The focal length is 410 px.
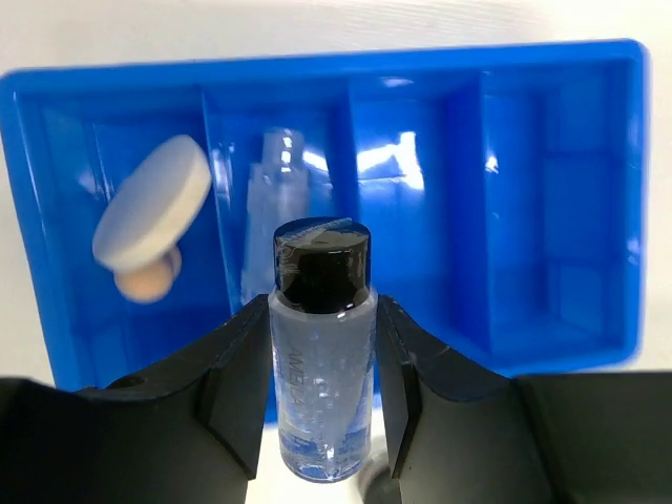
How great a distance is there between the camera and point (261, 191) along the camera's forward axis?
255mm

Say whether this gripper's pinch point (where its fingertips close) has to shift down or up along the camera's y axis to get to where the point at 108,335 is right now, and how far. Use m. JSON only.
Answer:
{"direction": "down", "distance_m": 0.032}

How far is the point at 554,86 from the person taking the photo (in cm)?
28.5

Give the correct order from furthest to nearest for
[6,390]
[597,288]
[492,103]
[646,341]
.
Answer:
[646,341], [492,103], [597,288], [6,390]

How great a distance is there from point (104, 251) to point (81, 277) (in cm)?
2.2

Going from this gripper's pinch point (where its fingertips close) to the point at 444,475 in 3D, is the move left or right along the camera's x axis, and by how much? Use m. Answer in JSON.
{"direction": "right", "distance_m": 0.021}

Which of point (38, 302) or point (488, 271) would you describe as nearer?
point (38, 302)

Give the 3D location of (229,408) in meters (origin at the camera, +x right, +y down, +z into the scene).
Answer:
(-0.023, 0.032, 0.086)

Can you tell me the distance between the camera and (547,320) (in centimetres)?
32.7

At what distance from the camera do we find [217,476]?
0.08 metres

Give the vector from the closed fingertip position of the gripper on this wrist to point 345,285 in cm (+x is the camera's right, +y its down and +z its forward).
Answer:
(0.8, -0.8, -2.9)

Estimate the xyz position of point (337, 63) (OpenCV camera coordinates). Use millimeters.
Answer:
(-1, -100, 211)

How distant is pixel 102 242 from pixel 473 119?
0.23 m

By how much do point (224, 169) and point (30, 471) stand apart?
24.4 cm

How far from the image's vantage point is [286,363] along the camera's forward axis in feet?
0.43

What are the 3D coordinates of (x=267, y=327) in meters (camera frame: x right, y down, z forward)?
(-0.022, 0.022, 0.129)

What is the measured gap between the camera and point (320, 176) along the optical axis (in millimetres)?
294

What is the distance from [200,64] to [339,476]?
7.69 inches

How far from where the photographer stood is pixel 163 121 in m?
0.27

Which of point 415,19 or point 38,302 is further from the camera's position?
point 415,19

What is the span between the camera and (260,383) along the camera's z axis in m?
0.12

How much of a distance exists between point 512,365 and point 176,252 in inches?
9.07

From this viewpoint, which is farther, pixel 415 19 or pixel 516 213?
pixel 516 213

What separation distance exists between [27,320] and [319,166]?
0.761ft

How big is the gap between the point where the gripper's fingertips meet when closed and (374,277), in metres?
0.17

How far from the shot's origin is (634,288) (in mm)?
254

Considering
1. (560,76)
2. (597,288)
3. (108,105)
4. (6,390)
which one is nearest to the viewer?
(6,390)
